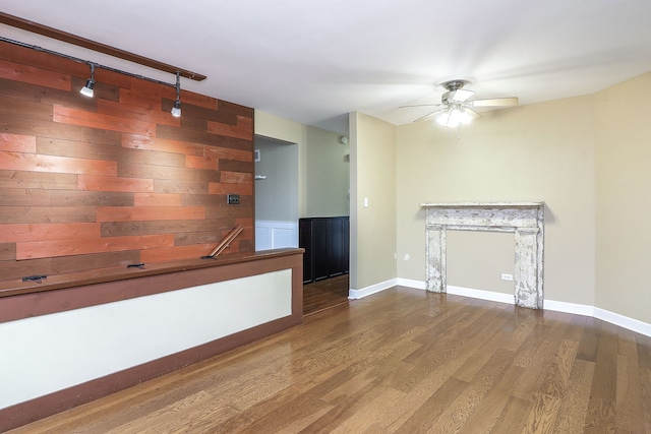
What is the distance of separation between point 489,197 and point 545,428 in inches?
125

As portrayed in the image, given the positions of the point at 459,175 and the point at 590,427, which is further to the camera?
the point at 459,175

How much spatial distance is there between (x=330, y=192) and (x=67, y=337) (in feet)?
14.5

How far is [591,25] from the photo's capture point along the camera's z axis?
2.39 metres

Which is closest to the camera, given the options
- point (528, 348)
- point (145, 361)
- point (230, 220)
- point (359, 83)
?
point (145, 361)

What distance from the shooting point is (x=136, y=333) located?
7.79 ft

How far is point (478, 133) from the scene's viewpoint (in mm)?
4602

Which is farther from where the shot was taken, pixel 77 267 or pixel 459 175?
pixel 459 175

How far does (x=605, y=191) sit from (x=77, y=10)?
5.06 m

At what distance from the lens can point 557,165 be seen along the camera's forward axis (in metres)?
4.06

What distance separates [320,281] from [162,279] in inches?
137

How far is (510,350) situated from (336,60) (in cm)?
297

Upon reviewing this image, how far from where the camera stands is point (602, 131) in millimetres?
3719

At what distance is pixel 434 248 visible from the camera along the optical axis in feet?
16.3

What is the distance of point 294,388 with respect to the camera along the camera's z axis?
232cm

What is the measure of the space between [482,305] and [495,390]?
84.3 inches

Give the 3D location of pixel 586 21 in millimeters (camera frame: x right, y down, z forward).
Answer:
(1813, -1357, 2342)

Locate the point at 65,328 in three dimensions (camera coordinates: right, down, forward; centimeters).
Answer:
(-160, 69, 207)

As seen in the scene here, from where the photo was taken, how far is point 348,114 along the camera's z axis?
4719 mm

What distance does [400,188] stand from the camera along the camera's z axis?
5375mm

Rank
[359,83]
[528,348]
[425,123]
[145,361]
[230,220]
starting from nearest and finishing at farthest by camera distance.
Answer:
1. [145,361]
2. [528,348]
3. [359,83]
4. [230,220]
5. [425,123]

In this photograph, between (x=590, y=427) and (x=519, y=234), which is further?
(x=519, y=234)

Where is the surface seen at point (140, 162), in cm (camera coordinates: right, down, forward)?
(-187, -56, 342)
